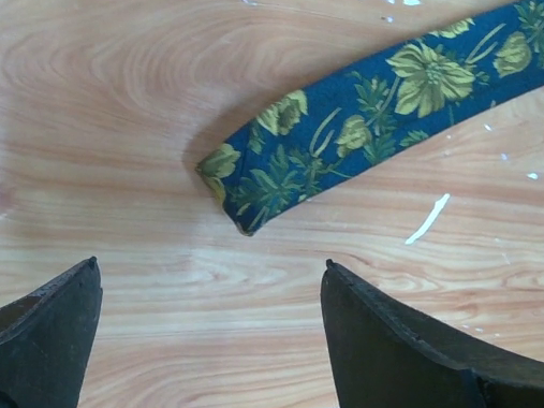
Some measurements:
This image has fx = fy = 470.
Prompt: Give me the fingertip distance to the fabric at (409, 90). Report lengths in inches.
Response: Approximately 4.9 inches.

